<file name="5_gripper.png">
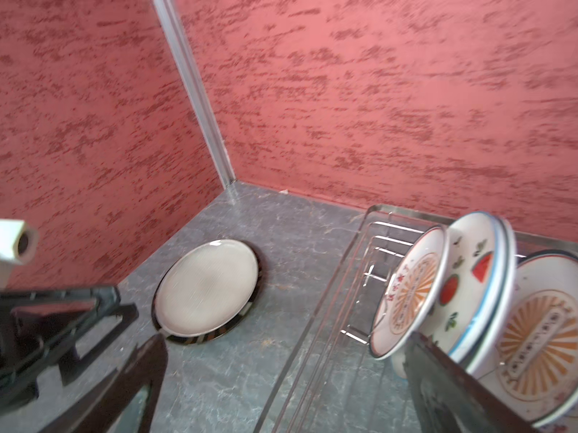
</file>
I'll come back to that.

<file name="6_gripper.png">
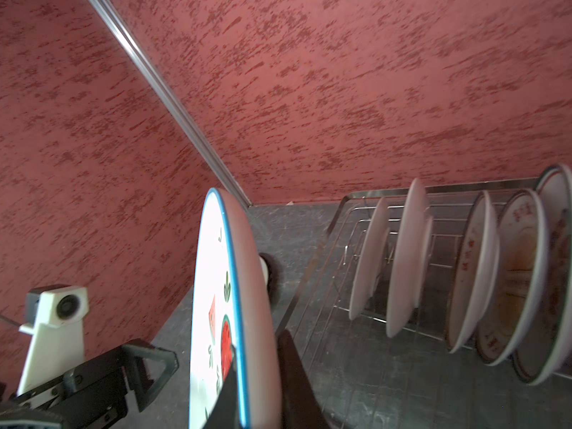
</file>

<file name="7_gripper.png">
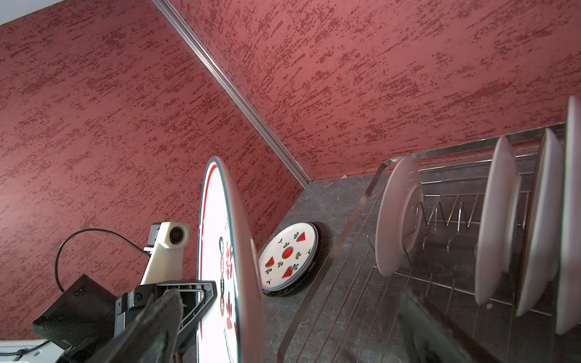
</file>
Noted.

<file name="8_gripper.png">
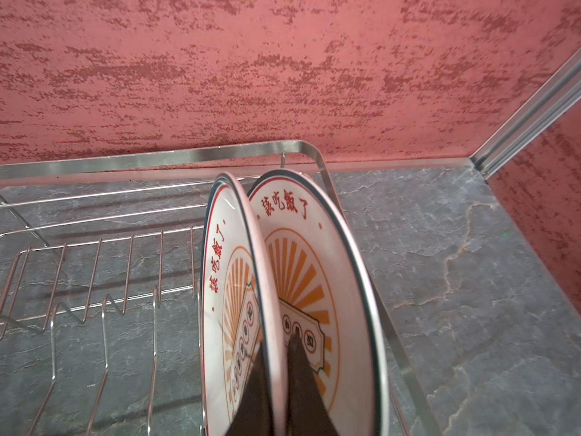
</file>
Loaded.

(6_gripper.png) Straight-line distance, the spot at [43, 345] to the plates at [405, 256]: 36.0 cm.
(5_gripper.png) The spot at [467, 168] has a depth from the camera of 44.1 cm.
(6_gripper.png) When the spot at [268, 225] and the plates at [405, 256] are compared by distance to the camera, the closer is the plates at [405, 256].
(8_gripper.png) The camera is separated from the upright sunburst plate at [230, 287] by 17.3 cm.
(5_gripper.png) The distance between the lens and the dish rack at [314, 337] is 39.6 cm.
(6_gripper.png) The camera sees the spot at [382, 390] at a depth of 35.4 cm.
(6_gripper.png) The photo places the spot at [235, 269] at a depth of 7.5 cm.
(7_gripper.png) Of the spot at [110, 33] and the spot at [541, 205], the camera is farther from the spot at [110, 33].
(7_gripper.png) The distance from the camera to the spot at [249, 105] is 88.5 cm.
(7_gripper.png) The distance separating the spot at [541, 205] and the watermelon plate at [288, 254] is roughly 52.9 cm.
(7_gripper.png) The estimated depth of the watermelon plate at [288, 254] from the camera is 63.3 cm.
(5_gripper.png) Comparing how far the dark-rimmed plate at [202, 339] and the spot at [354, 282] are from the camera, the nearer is the dark-rimmed plate at [202, 339].
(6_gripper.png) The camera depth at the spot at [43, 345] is 20.2 cm.
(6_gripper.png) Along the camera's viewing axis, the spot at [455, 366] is 33.9 cm out.
